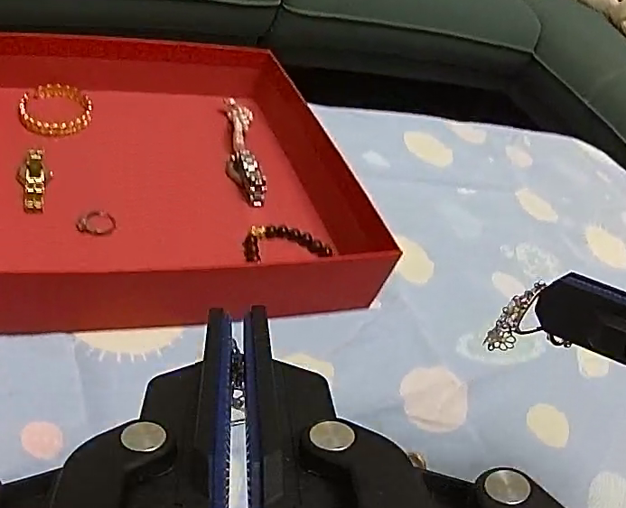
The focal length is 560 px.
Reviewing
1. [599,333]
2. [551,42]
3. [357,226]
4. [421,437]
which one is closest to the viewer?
[599,333]

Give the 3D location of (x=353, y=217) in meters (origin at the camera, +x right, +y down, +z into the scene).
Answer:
(0.026, -0.022, 0.351)

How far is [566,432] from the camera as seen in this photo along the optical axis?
1.040ft

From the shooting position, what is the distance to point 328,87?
1303 millimetres

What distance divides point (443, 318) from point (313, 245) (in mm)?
97

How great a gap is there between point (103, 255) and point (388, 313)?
174mm

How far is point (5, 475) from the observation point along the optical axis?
0.198 metres

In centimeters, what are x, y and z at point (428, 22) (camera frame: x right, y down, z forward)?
(24.6, -46.3, 105.5)

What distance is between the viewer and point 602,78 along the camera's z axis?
3.540ft

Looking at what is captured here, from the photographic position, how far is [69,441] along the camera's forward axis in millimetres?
221

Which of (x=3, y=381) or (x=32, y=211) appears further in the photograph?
(x=32, y=211)

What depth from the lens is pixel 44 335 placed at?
0.253m

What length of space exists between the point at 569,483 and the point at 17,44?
477mm

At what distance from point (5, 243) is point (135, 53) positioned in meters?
0.198

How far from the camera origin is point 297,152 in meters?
0.412

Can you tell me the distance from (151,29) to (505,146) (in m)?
0.618

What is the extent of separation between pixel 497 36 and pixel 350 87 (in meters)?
0.380

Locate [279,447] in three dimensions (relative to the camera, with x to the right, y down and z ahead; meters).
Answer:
(-0.005, 0.031, 0.085)

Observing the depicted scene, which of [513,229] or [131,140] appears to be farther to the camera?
[513,229]

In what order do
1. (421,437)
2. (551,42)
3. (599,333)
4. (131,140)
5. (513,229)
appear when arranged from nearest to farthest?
1. (599,333)
2. (421,437)
3. (131,140)
4. (513,229)
5. (551,42)

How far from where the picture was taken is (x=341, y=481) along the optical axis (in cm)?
7.8

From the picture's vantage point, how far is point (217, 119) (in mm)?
435

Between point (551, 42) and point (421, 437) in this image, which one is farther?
point (551, 42)
